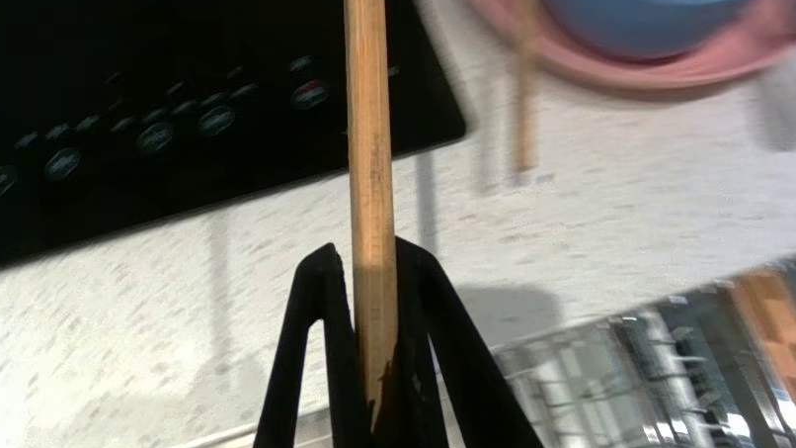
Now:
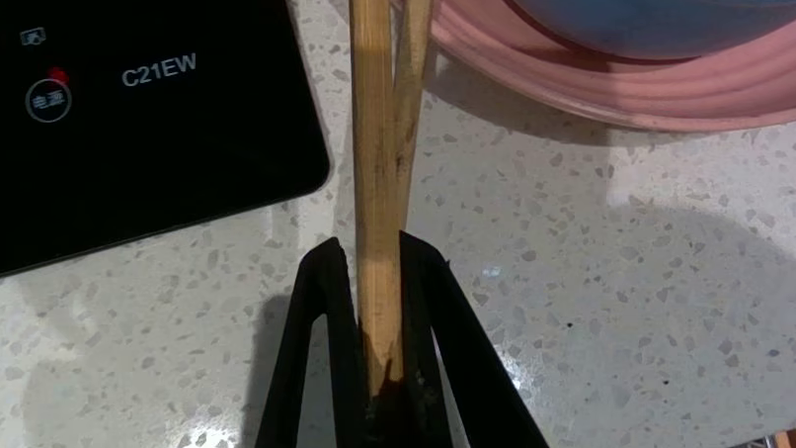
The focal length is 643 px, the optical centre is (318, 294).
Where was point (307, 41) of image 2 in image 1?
[457, 62]
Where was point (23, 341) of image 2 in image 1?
[297, 227]
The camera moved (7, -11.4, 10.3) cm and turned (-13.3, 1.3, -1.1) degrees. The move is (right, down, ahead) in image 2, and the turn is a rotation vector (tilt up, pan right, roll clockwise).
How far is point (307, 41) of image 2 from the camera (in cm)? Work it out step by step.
In image 1: (457, 62)
Lens distortion: small
With the camera's turn undone = (457, 62) rotated by (13.3, -1.3, 1.1) degrees = (464, -121)
Disparity in y = -121 − 41 = -162 px
Pixels from centre = -121 − 294 = -415 px
Depth = (focal length × move down − pixels from centre × move ahead) / disparity = (643 × (-11.4) − (-415) × 10.3) / (-162) = (-7330.2 − (-4274.5)) / (-162) = -3055.7 / (-162) = 18.9 cm
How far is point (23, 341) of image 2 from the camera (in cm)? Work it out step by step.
In image 1: (297, 227)
Lens distortion: small
With the camera's turn undone = (297, 227) rotated by (13.3, -1.3, 1.1) degrees = (284, 69)
Disparity in y = 69 − 341 = -272 px
Pixels from centre = 69 − 294 = -225 px
Depth = (focal length × move down − pixels from centre × move ahead) / disparity = (643 × (-11.4) − (-225) × 10.3) / (-272) = (-7330.2 − (-2317.5)) / (-272) = -5012.7 / (-272) = 18.4 cm
